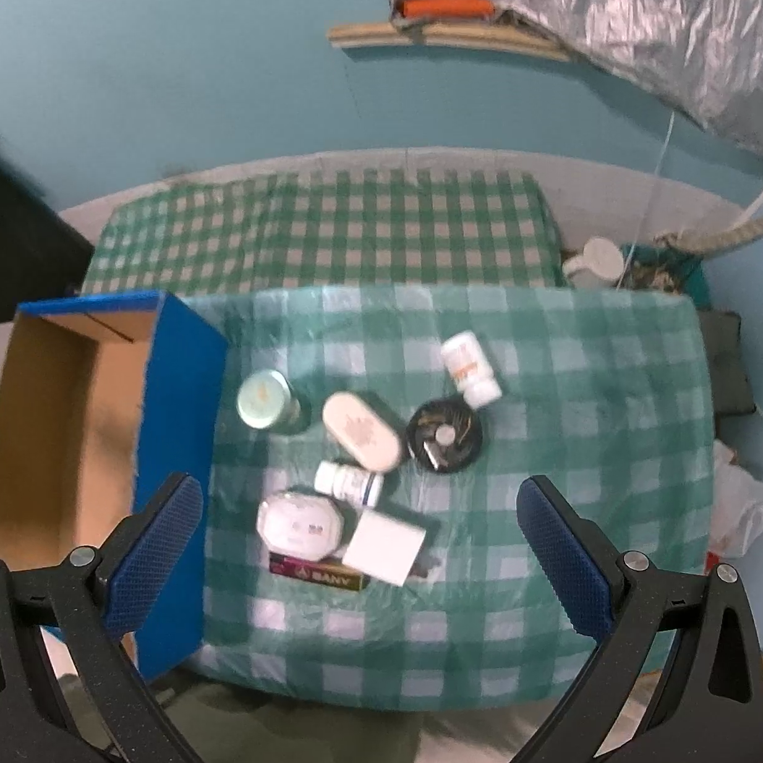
What horizontal direction, left or right, takes the dark flat pack to the white mug in this picture?
(A) left
(B) right
Answer:
B
When the black round disc is the comparison point, does the white mug sit farther from the camera or closer to it?
(A) farther
(B) closer
Answer:
A
Is the oval white case @ (360, 430) down or up from the dark flat pack as it appears in the image?
(A) up
(B) down
Answer:
A
